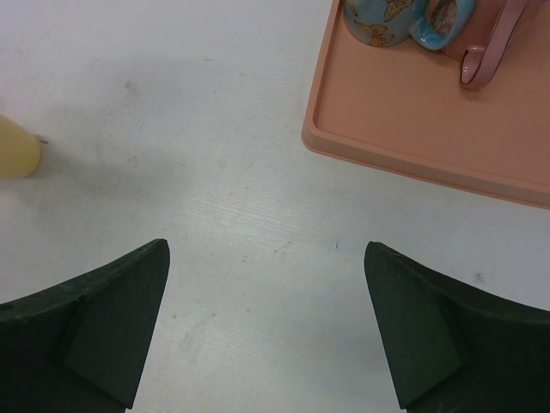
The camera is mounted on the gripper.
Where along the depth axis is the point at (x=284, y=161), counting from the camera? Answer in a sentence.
The depth is 37.9 centimetres.

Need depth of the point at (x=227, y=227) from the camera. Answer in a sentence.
That's 37.5 centimetres.

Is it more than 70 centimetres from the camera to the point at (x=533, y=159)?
No.

